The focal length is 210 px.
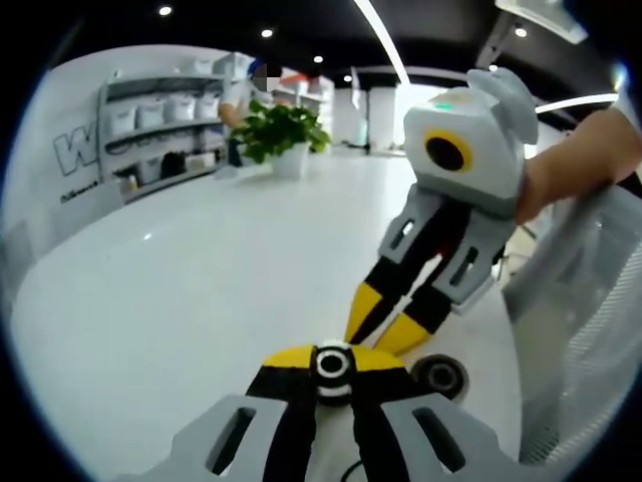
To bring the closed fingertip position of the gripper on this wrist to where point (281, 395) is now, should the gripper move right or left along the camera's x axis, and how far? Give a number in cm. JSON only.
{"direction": "left", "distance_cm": 2.0}

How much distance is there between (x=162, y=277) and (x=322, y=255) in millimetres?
213

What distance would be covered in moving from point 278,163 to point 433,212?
0.695m

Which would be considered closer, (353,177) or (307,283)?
(307,283)

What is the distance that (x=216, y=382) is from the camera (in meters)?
0.110

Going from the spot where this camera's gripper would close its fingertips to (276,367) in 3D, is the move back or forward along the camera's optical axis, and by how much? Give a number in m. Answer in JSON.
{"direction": "back", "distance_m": 0.035}

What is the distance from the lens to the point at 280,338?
15.1 cm

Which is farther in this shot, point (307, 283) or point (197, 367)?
point (307, 283)

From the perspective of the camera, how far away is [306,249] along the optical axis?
0.910ft

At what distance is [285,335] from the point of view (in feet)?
0.507

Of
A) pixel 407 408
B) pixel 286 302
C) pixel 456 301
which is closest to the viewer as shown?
pixel 407 408

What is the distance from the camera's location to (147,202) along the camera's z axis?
1.937 feet

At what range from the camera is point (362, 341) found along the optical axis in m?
0.150

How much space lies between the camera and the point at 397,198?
0.513 metres

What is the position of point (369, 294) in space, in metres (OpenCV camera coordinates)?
(0.027, 0.032, 0.137)

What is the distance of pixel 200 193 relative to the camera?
2.005 feet

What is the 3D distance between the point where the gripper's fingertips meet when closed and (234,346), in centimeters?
8.2

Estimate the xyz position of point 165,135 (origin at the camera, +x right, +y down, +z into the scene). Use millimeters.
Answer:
(-1871, -1281, 1658)

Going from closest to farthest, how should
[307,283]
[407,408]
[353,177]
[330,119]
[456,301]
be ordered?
[407,408], [456,301], [307,283], [353,177], [330,119]

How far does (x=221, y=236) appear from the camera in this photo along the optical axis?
12.27 inches

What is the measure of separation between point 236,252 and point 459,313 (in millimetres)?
261

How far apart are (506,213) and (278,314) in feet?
0.610

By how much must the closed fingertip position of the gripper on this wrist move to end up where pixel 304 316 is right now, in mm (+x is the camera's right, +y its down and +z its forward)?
(-24, 0, 58)

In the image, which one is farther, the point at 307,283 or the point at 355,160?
the point at 355,160

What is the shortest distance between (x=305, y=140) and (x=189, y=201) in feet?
1.411

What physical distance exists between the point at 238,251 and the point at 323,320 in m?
0.164

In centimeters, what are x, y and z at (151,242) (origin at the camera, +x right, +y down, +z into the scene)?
(-32.3, -0.8, 29.4)
